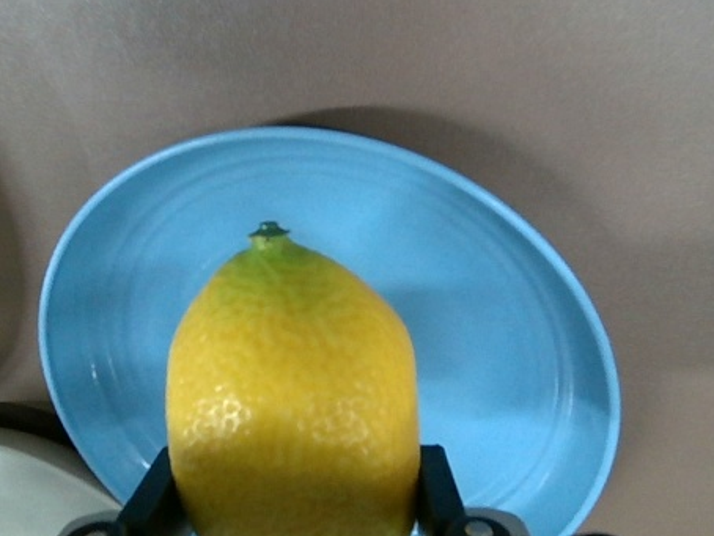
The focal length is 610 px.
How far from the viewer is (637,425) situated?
219 millimetres

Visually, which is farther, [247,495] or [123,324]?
[123,324]

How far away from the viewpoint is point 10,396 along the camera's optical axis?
0.276 meters

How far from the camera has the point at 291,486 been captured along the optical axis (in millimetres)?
122

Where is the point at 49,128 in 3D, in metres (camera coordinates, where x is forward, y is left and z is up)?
(0.212, 0.110, 0.050)

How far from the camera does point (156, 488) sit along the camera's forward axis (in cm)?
13.4

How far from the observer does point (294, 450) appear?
120 mm

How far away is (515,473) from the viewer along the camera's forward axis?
219mm

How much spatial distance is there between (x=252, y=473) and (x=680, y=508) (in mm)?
186

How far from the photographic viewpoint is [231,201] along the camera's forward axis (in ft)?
0.638

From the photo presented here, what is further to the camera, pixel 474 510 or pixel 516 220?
pixel 516 220

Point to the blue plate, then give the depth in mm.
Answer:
(497,324), 196 mm

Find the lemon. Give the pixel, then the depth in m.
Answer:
[294, 411], 0.120 m

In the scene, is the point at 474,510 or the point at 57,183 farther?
the point at 57,183

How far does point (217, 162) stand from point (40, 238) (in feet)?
0.316

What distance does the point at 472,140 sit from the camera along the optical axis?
186 mm

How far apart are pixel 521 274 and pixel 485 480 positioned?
8.6 cm

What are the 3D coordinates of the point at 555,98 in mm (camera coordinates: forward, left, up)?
(176, -58, 49)

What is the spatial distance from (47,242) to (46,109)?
54mm
